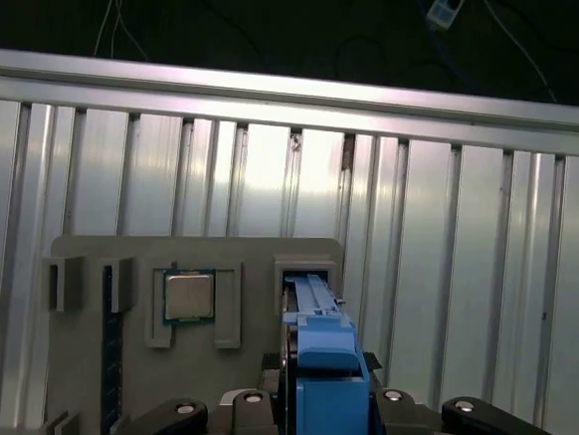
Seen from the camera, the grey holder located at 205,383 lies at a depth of 278 millimetres.
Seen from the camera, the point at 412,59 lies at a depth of 1138 millimetres.
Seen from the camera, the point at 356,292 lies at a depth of 291 millimetres.
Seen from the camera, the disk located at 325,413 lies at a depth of 115 millimetres.
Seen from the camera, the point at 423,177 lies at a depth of 294 millimetres.
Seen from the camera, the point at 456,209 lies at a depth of 294 millimetres.
